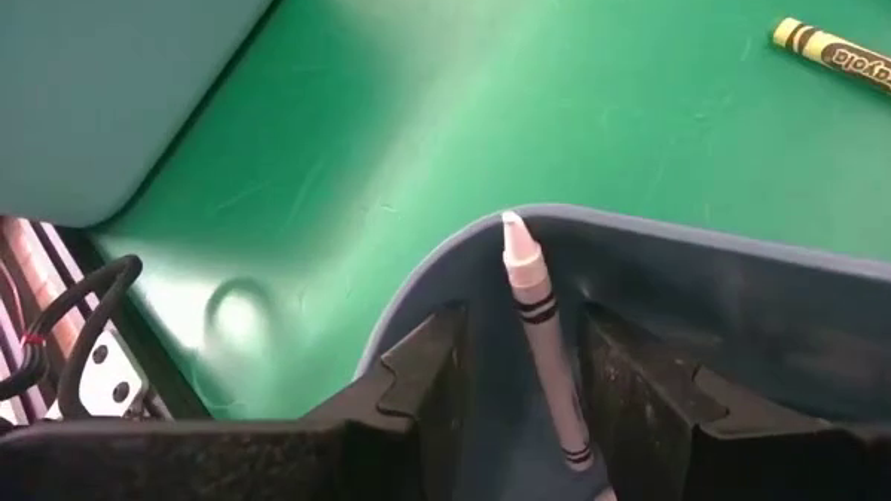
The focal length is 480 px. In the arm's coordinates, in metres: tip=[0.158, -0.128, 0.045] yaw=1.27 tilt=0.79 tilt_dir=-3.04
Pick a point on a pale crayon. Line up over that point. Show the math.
Pale crayon: pixel (531, 315)
Spot straight below the gripper: (524, 321)
Offset right in the picture ≈ 0.004 m
Offset up in the picture ≈ 0.000 m
Picture right, in the arm's axes = (cos(yaw), sin(yaw)) = (cos(1.27), sin(1.27)) = (0.296, 0.955)
Picture up, in the arm's axes = (-sin(yaw), cos(yaw)) = (-0.955, 0.296)
Move = offset right × picture right + offset up × picture up = 0.004 × (0.296, 0.955) + 0.000 × (-0.955, 0.296) = (0.001, 0.004) m
Target = tip + move = (0.158, -0.128) + (0.001, 0.004) = (0.159, -0.124) m
Length of the move = √(0.001² + 0.004²) = 0.004 m
Already lined up (within 0.02 m)? 0.004 < 0.02, so yes
